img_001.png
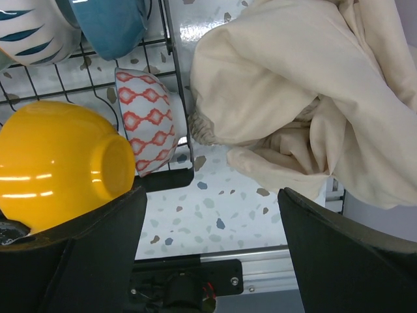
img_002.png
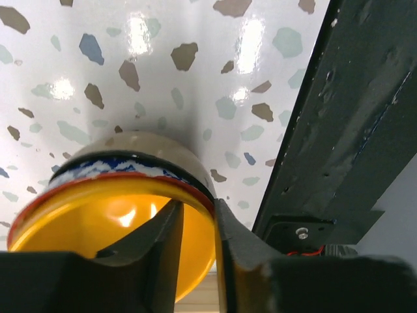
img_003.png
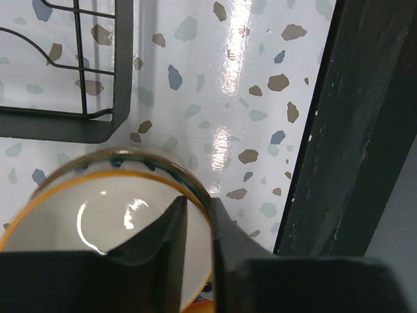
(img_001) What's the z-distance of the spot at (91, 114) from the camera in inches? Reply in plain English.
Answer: I'd estimate 7.7 inches.
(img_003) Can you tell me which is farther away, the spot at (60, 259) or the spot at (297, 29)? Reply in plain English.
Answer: The spot at (297, 29) lies farther out.
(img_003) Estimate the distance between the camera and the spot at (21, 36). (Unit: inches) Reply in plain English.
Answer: Close to 7.1 inches.
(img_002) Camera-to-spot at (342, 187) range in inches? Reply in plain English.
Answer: Maybe 9.4 inches.
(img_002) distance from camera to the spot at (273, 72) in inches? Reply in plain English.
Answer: The camera is 6.6 inches from the spot at (273, 72).
